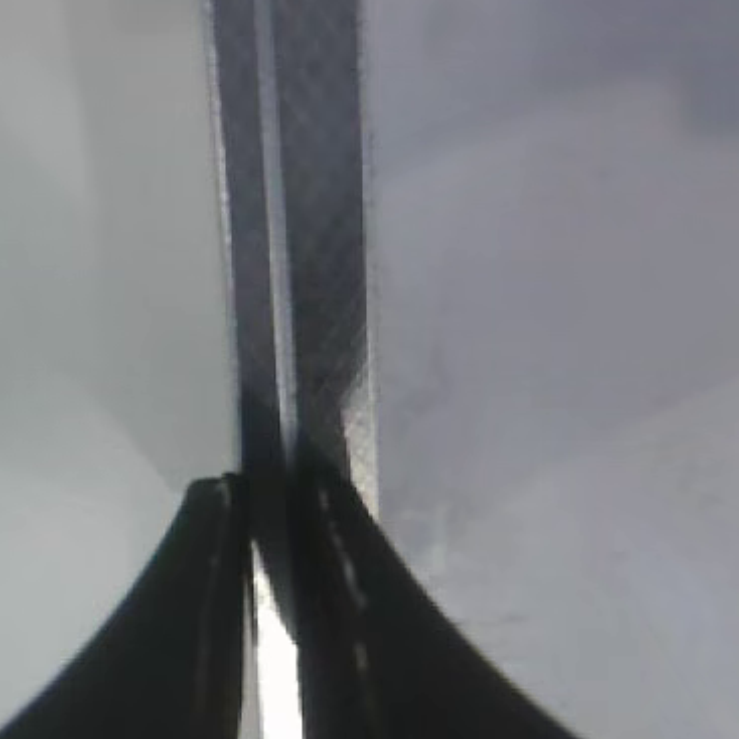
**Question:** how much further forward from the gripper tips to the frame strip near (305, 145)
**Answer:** About 12 millimetres, forward only.

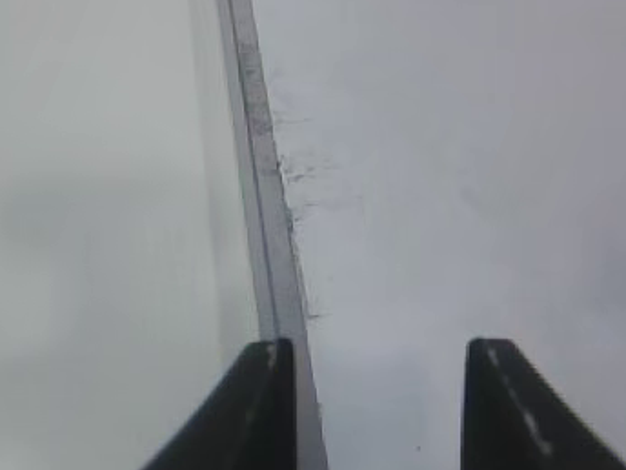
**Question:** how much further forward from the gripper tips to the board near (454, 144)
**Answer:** About 274 millimetres, forward only.

